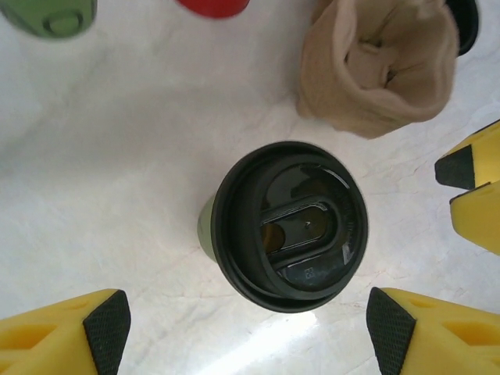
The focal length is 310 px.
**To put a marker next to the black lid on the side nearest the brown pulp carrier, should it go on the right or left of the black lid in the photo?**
Right

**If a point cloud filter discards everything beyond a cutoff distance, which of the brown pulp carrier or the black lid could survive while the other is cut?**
The black lid

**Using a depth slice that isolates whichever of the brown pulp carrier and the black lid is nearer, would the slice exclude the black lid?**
No

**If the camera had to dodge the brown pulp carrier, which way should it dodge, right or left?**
Left

